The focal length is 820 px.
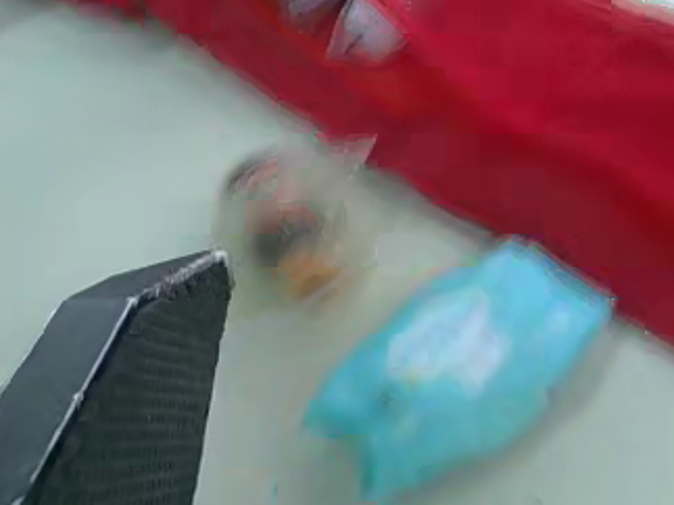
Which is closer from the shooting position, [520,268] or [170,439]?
[170,439]

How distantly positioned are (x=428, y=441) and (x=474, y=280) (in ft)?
0.199

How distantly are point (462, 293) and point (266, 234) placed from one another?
7.6 cm

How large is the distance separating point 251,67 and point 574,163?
15.5 cm

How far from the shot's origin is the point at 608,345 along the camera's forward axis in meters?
0.271

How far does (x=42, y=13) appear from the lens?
1.416 feet

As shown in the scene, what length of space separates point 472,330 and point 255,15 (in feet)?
0.690

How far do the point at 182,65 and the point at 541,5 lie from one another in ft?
0.573

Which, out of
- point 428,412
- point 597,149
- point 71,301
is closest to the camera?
point 71,301

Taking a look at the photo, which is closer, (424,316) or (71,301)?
(71,301)

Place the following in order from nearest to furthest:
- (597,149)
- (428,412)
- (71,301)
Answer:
(71,301)
(428,412)
(597,149)

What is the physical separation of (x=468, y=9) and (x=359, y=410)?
22.9 centimetres

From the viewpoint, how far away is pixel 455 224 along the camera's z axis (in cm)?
31.4

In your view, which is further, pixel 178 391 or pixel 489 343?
pixel 489 343

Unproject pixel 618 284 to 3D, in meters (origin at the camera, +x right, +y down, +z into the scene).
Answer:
(0.099, 0.011, 0.279)

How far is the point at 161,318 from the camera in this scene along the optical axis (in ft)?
0.268

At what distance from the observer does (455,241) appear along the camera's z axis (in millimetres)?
309

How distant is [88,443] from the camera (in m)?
0.067

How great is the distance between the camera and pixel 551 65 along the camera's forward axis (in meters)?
0.360

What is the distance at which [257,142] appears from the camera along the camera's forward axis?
0.354m

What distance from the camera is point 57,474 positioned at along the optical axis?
63 mm

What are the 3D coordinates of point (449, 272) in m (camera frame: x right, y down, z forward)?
(0.042, 0.007, 0.299)

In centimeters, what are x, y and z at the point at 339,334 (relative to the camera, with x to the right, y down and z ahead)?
(0.1, 2.8, 28.4)
